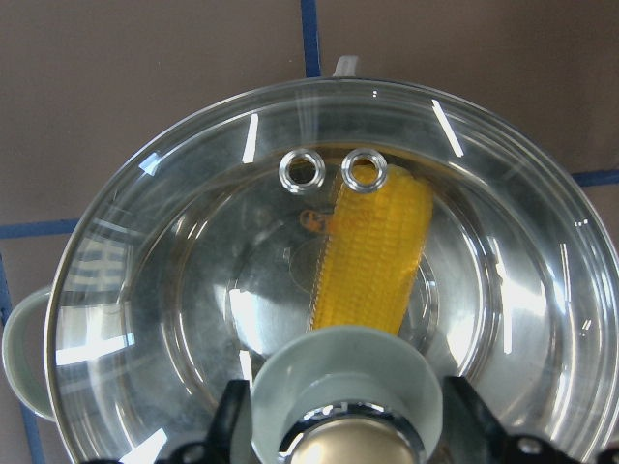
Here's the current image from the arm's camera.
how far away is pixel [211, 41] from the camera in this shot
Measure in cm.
29.3

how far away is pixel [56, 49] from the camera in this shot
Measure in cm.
29.4

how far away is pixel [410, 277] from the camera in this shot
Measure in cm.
23.4

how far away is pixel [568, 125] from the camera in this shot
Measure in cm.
30.3

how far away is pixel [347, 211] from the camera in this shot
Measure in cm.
23.1

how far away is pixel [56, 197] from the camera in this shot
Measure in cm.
31.1

